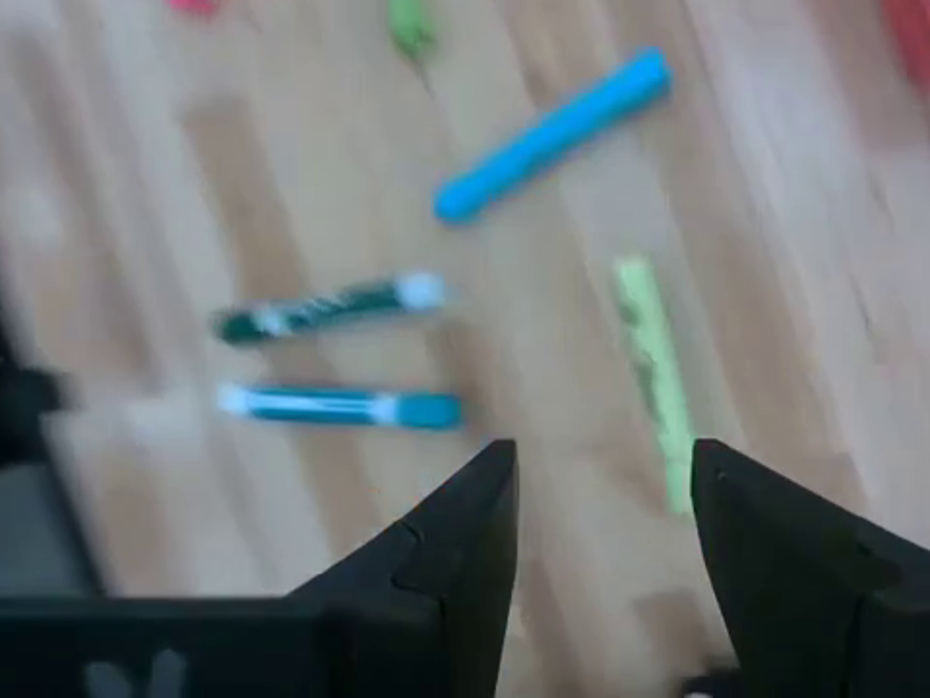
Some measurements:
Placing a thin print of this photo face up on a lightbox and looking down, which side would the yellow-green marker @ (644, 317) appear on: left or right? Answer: right
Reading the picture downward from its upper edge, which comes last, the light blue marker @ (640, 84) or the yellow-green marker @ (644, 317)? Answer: the yellow-green marker
